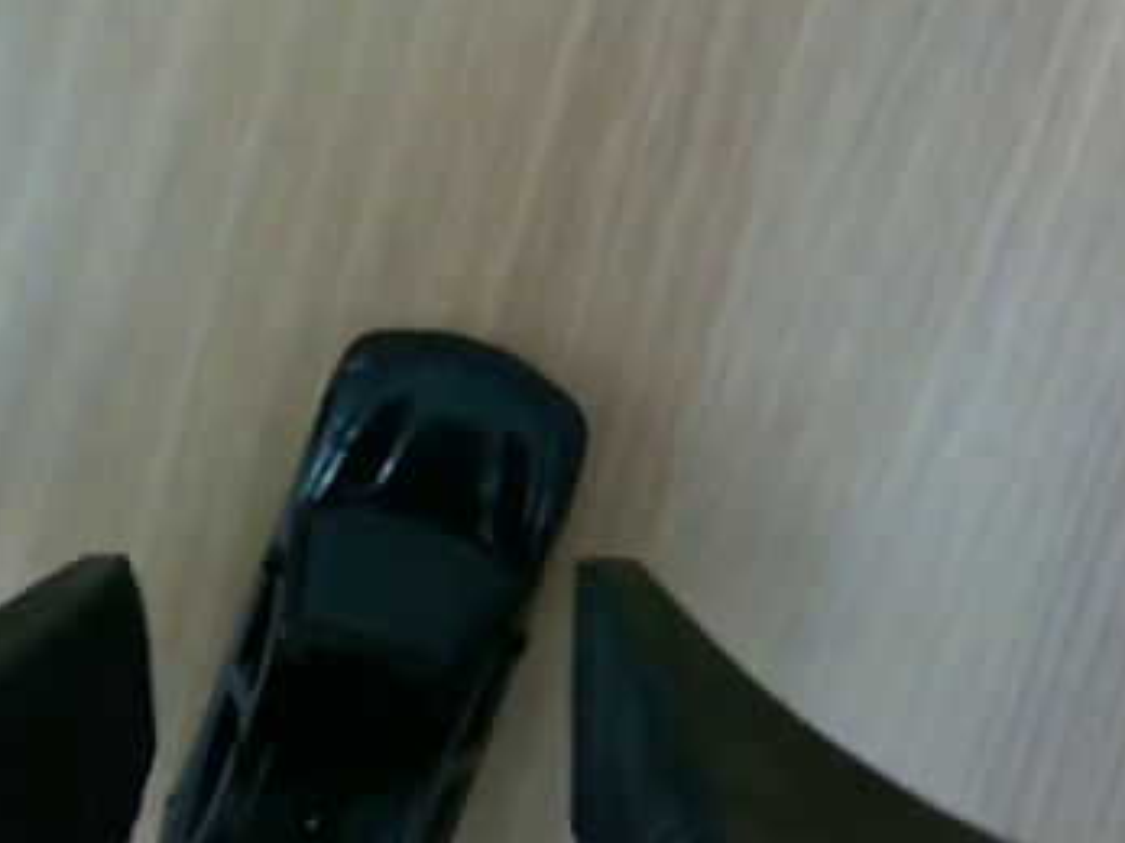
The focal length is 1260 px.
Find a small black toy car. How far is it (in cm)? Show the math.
Position in the image: (377, 643)
Edges: (241, 622), (495, 718)
Span in the image = sqrt((495 - 241)**2 + (718 - 622)**2) = 272 px
Actual span ~ 2.7 cm
Distance from the camera = focal length * actual span / span in the image = 1260 * 2.7 / 272 = 12.5 cm
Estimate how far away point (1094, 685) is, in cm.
14.3
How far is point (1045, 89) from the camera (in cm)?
14.1
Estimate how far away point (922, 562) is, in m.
0.142
